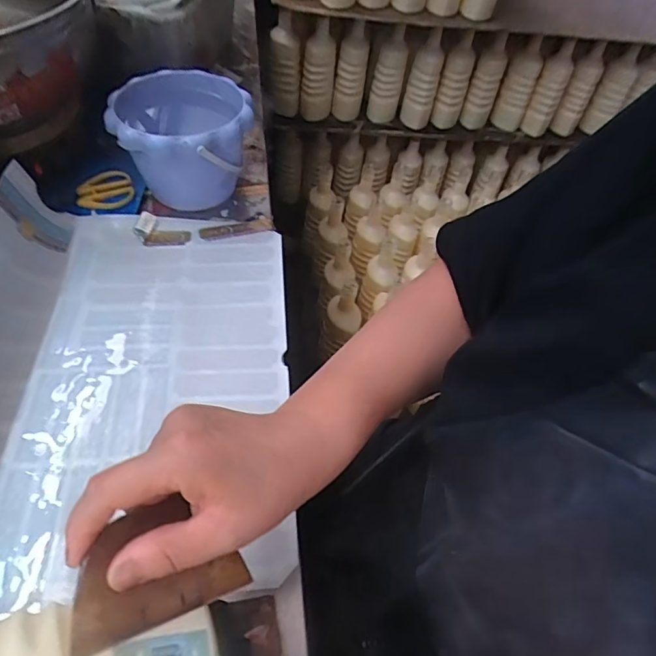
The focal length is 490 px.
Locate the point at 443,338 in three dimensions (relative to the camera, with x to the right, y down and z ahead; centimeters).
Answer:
(7.9, 0.7, 33.3)

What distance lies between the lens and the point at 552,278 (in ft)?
0.800

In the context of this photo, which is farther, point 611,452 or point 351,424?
point 351,424

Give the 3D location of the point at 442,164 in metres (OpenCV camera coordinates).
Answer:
(0.329, -0.470, 1.396)

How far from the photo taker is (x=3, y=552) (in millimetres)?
352

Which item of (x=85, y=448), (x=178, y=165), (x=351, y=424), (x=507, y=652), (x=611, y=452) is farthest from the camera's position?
(x=178, y=165)

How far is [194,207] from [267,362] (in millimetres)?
240

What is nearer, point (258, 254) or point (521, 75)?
point (258, 254)

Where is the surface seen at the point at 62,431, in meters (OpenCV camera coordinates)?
(-0.223, 0.087, 0.407)

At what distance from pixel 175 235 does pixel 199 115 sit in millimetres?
175

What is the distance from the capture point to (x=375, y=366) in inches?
13.03

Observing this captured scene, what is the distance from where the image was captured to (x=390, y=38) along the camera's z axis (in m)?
1.161

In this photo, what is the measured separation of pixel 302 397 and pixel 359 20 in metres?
1.049

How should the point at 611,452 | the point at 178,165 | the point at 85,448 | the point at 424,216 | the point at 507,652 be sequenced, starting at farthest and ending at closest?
the point at 424,216 > the point at 178,165 > the point at 85,448 > the point at 507,652 > the point at 611,452

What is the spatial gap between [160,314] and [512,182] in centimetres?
121.3

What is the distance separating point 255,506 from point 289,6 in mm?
1107

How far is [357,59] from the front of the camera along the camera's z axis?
1184mm

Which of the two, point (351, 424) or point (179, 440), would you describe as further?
point (351, 424)

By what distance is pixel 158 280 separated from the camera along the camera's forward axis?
0.521 meters

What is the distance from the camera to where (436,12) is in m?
1.120

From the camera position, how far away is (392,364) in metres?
0.333

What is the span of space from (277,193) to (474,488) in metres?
1.284

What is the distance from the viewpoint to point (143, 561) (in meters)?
0.235
